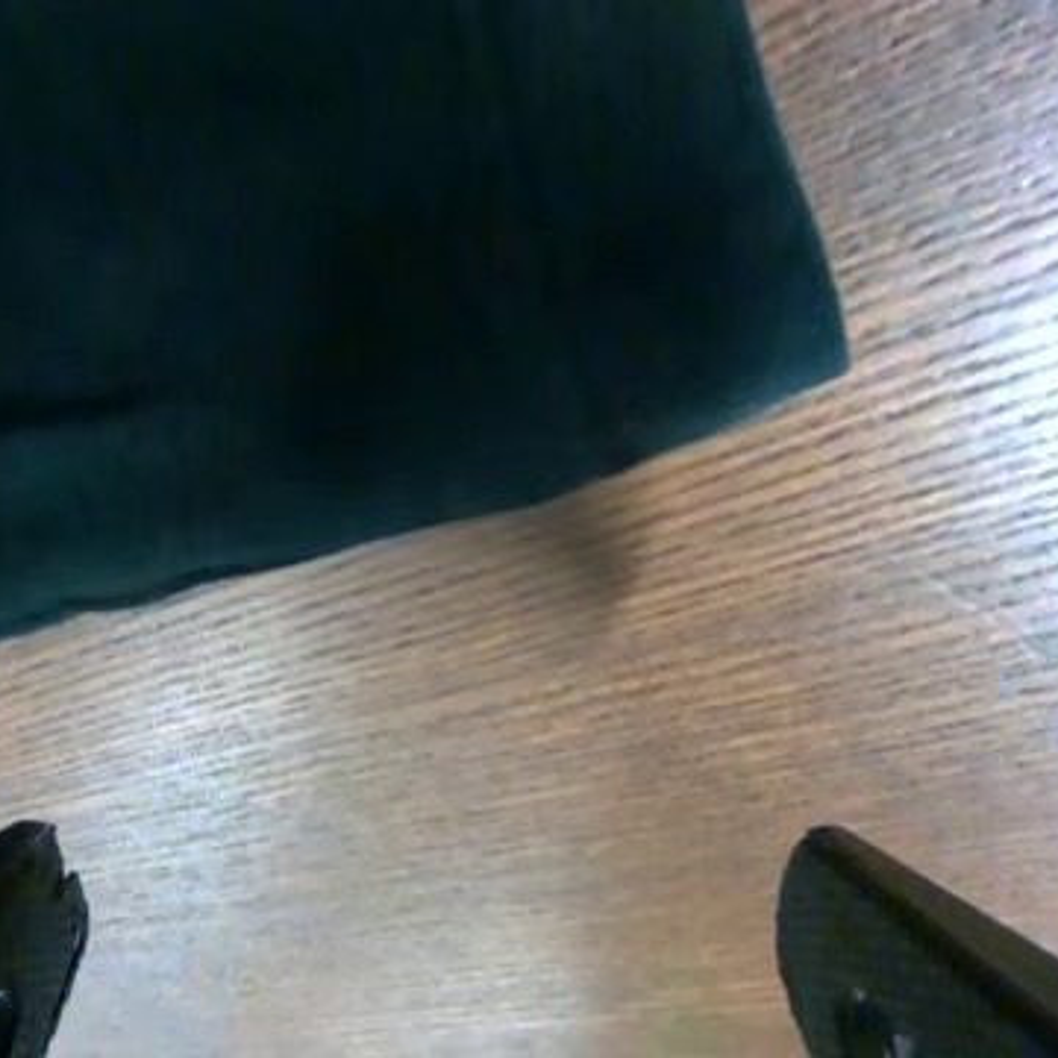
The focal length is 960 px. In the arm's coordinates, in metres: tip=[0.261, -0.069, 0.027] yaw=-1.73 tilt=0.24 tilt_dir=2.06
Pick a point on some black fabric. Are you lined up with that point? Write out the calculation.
Black fabric: pixel (45, 307)
Where the gripper would land: (482, 635)
Offset right in the image: about -0.052 m
Offset up in the image: about 0.043 m
Image right, in the arm's axes = (cos(yaw), sin(yaw)) = (cos(-1.73), sin(-1.73)) = (-0.159, -0.987)
Image up, in the arm's axes = (-sin(yaw), cos(yaw)) = (0.987, -0.159)
Move = offset right * image right + offset up * image up = -0.052 * (-0.159, -0.987) + 0.043 * (0.987, -0.159) = (0.051, 0.044) m
New position = tip + move = (0.261, -0.069) + (0.051, 0.044) = (0.312, -0.025) m
Distance to move = sqrt(0.051^2 + 0.044^2) = 0.067 m
Lined up (within 0.02 m)? 0.067 >= 0.02, so no
